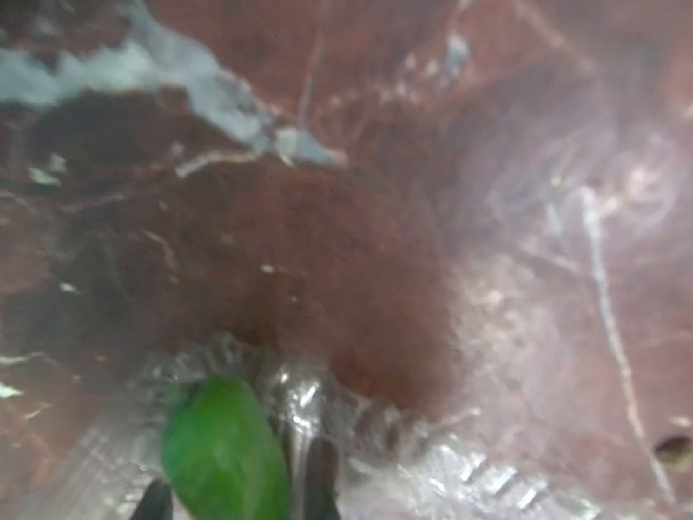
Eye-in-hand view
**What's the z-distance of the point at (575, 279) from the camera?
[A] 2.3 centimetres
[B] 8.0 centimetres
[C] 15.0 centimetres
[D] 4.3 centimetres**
B

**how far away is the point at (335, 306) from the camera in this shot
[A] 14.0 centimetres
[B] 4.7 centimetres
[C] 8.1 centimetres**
C

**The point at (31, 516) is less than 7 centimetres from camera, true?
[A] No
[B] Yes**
A

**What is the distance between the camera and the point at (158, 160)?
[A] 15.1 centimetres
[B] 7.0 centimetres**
B

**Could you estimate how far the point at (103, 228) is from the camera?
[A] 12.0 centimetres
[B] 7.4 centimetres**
B

